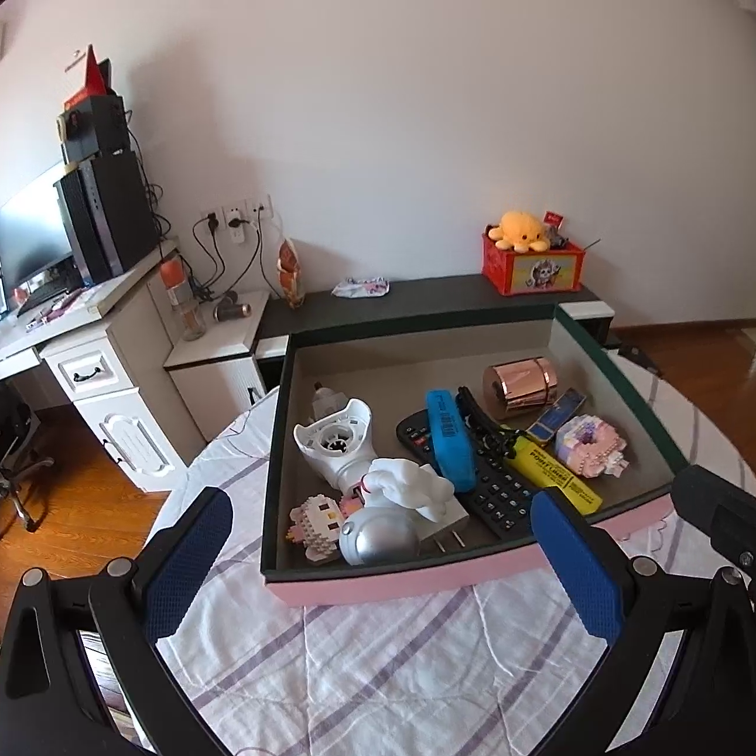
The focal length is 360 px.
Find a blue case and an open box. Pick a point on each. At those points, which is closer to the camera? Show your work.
Blue case: pixel (448, 440), depth ≈ 24.7 cm
Open box: pixel (404, 584), depth ≈ 17.6 cm
Depths: 17.6 < 24.7
Closer to the camera: open box
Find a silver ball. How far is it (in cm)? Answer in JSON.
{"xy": [380, 538], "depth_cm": 17.8}
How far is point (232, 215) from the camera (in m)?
1.064
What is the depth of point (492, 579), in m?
0.192
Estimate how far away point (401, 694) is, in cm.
14.6
